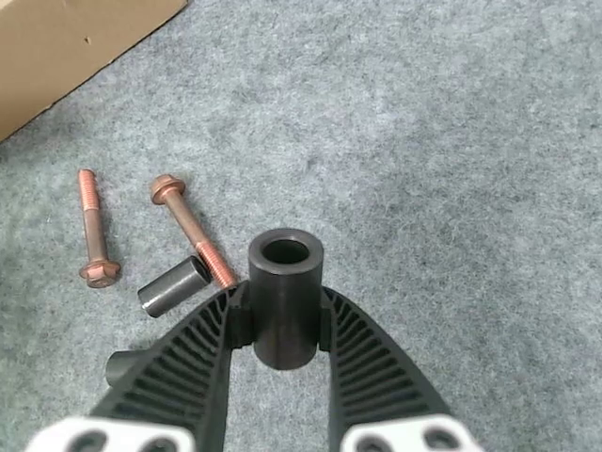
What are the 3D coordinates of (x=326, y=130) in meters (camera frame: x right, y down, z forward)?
(0.010, -0.056, 0.246)

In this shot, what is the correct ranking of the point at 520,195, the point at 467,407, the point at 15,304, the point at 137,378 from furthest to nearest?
the point at 15,304, the point at 520,195, the point at 467,407, the point at 137,378

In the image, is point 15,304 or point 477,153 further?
point 15,304

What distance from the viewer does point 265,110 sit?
25.7 cm

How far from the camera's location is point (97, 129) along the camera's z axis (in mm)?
276

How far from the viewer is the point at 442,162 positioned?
229mm

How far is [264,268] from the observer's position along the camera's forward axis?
108 millimetres

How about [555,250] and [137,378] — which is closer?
[137,378]

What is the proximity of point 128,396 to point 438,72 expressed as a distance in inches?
9.03

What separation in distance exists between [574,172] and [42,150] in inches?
12.46

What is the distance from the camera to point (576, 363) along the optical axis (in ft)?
0.633

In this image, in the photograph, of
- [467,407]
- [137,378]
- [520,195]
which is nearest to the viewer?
[137,378]

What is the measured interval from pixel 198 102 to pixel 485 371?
22.2cm

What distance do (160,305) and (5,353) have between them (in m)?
0.104

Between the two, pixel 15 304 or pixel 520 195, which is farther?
pixel 15 304

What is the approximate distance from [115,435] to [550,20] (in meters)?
0.285

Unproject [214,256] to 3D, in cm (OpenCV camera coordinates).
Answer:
(-5.1, 1.6, 22.8)

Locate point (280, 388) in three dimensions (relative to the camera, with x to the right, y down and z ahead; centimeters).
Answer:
(-1.5, 8.1, 21.2)

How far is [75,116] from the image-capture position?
0.925 ft

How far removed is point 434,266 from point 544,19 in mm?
158

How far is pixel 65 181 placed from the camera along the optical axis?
10.58 inches

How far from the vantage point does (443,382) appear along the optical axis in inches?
7.88

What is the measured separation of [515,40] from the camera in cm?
24.2
